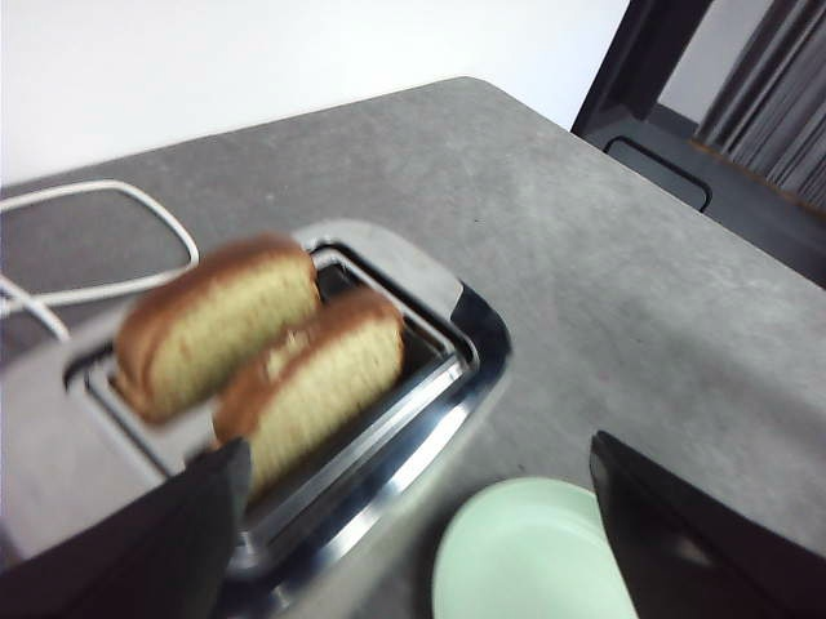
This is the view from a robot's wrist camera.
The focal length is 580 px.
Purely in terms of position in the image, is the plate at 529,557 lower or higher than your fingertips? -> In the image, the plate at 529,557 appears lower than the fingertips.
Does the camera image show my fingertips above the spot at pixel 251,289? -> No.
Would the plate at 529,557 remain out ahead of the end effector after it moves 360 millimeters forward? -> no
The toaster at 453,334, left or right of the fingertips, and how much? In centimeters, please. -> Estimate: 1.6 centimeters to the right.
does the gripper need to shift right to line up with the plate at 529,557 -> yes
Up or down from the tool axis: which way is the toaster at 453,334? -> The gripper should go down.
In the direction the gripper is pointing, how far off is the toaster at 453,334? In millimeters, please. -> 198 millimeters or so.
